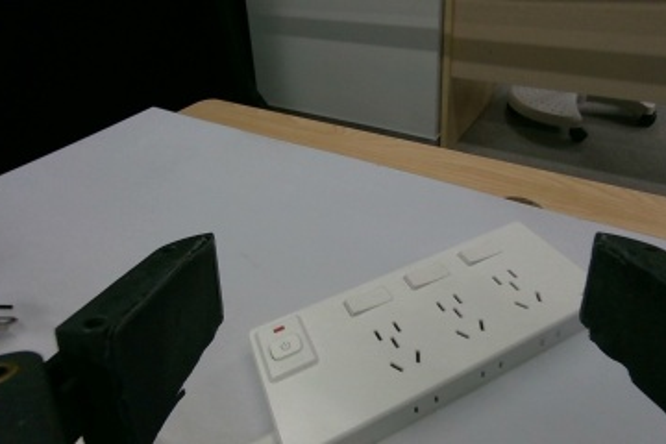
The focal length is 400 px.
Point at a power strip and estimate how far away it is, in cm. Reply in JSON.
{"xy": [419, 343], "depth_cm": 23.1}
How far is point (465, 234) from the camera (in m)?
0.339
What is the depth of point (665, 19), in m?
1.071
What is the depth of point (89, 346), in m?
0.058
